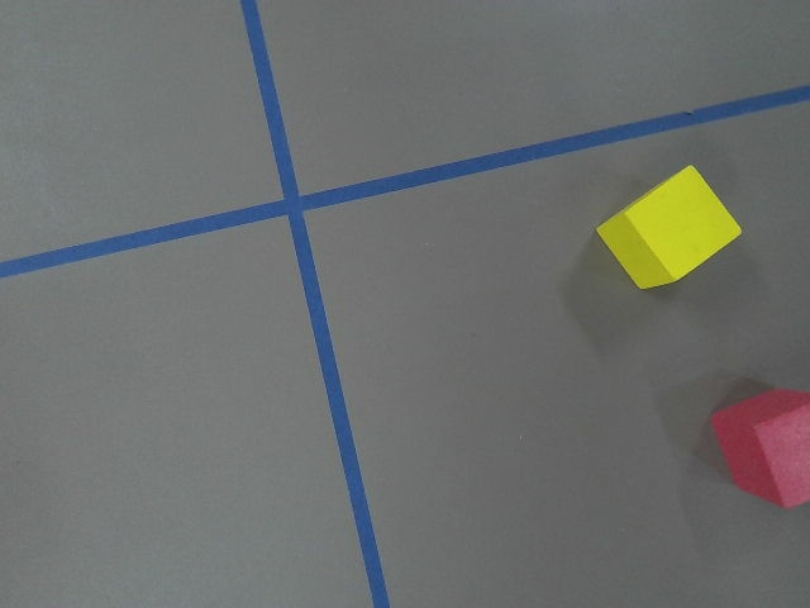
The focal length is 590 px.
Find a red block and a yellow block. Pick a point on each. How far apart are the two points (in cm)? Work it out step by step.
Red block: pixel (763, 431), depth ≈ 33.4 cm
Yellow block: pixel (679, 224), depth ≈ 33.6 cm
Gap across the image ≈ 12.7 cm
Depth gap = 33.6 - 33.4 = 0.2 cm
Distance = √(gap across the image² + depth gap²) = √(12.7² + 0.2²) = 12.7 cm
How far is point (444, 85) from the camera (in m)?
0.388
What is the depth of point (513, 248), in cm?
38.5
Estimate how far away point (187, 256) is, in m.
0.382
